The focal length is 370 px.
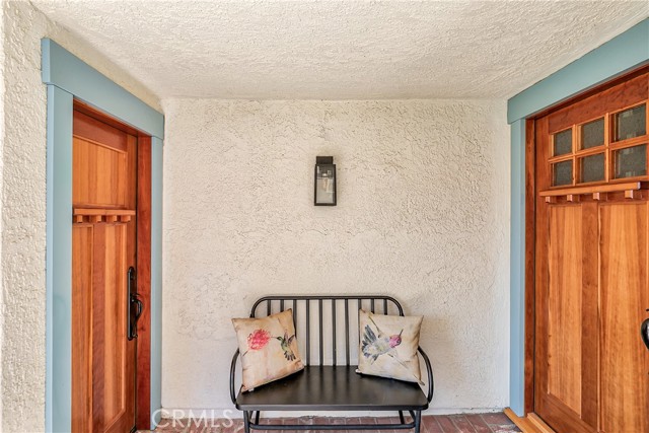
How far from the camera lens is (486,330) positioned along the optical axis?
2.86 m

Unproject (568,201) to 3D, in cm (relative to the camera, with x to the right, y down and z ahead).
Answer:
(153, -10, 234)

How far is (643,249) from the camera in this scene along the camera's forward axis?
1810mm

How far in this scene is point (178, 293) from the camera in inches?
111

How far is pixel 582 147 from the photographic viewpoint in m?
2.25

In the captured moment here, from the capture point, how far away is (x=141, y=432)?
2.64m

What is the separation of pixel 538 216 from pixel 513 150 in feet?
1.73

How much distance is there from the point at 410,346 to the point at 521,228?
119 centimetres

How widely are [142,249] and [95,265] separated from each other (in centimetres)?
51

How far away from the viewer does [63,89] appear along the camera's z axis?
1652mm

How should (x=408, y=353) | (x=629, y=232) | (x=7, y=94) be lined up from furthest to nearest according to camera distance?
(x=408, y=353) → (x=629, y=232) → (x=7, y=94)

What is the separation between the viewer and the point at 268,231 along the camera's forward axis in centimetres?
282

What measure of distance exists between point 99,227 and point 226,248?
87 cm

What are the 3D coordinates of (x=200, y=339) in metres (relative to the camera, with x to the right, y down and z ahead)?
(-0.94, 0.93, 2.82)

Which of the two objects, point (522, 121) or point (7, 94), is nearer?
point (7, 94)

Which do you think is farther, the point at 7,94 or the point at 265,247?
the point at 265,247

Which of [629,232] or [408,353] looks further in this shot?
[408,353]

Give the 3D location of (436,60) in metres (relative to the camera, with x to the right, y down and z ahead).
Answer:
(0.64, -0.89, 2.12)

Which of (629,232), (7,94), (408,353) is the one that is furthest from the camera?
(408,353)

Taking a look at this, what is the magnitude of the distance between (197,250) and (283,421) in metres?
1.43

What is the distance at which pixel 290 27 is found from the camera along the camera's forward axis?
1736mm

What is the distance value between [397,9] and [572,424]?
259cm

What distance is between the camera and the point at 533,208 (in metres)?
2.70
